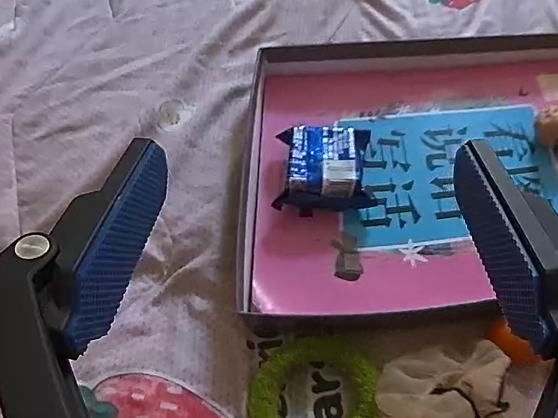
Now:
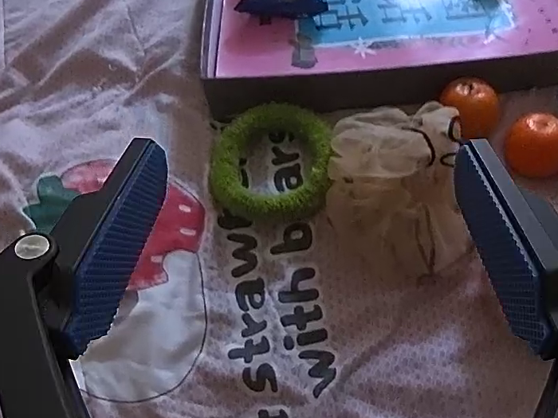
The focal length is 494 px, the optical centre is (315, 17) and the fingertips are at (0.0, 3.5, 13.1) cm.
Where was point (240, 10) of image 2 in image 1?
[279, 205]
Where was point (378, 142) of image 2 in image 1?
[423, 412]
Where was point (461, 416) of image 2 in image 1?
out of view
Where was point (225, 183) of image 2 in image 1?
out of view
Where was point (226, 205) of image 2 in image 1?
out of view
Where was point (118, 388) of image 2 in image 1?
out of view
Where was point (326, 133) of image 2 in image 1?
[371, 377]
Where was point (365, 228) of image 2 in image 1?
out of view
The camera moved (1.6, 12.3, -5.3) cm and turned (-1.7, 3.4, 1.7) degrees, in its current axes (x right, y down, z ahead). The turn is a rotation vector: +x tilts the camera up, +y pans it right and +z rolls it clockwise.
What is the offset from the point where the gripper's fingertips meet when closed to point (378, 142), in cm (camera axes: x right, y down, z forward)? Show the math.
In image 1: (423, 412)
Lens distortion: too large to triangulate
Depth: about 23.8 cm
Right of the camera: about 3.1 cm
Down from the camera: about 6.2 cm
Offset = (right, down, depth) - fingertips = (3.1, 6.2, 23.8) - (0.0, 3.5, 13.1) = (3.1, 2.7, 10.7) cm
Between the fingers? no
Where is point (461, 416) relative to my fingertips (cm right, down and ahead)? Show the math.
In image 1: out of view, so can't triangulate
Depth: about 16.6 cm
Right of the camera: about 6.8 cm
Down from the camera: about 18.6 cm
Offset = (right, down, depth) - fingertips = (6.8, 18.6, 16.6) - (0.0, 3.5, 13.1) = (6.8, 15.1, 3.5) cm
Between the fingers? no
